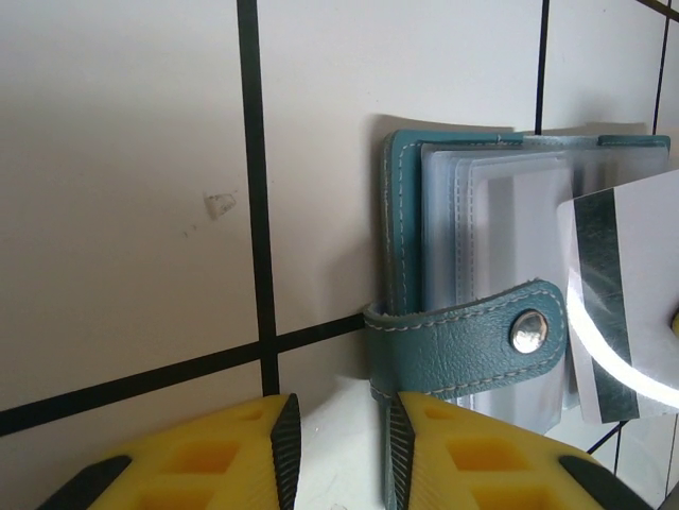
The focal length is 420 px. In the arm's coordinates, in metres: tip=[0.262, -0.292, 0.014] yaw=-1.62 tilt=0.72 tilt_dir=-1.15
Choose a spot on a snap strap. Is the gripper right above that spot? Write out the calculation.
Snap strap: at (468, 339)
Spot straight below the gripper: (326, 399)
Gap right in the picture ≈ 0.020 m
Gap up in the picture ≈ 0.017 m
Picture right, in the arm's axes = (cos(yaw), sin(yaw)) = (cos(-1.62), sin(-1.62)) = (-0.049, -0.999)
Picture up, in the arm's axes = (-sin(yaw), cos(yaw)) = (0.999, -0.049)
Move = gap right * picture right + gap up * picture up = 0.020 * (-0.049, -0.999) + 0.017 * (0.999, -0.049) = (0.016, -0.021) m
Target = tip + move = (0.262, -0.292) + (0.016, -0.021) = (0.278, -0.313) m
Distance to move = sqrt(0.016^2 + (-0.021)^2) = 0.026 m
Lined up (within 0.02 m)? 0.026 >= 0.02, so no
